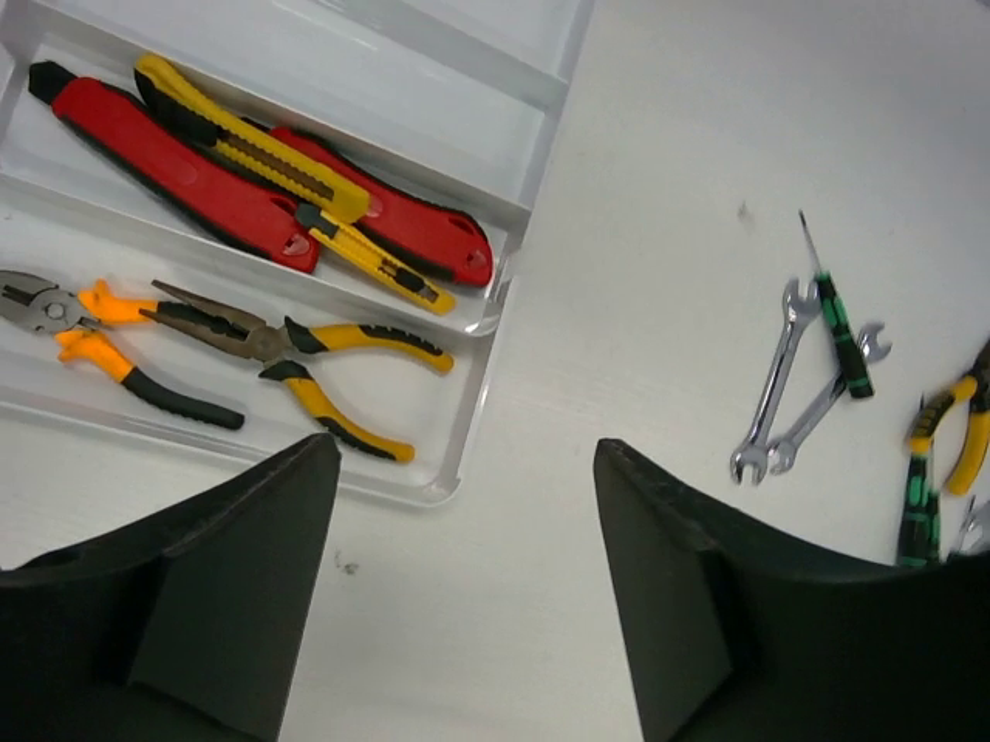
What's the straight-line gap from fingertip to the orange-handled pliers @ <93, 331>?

Roughly 24.4 cm

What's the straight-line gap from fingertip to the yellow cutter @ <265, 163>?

Roughly 22.7 cm

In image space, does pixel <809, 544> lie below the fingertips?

Yes

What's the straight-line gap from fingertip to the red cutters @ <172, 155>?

Roughly 24.6 cm

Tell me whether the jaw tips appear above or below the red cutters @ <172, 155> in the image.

Below

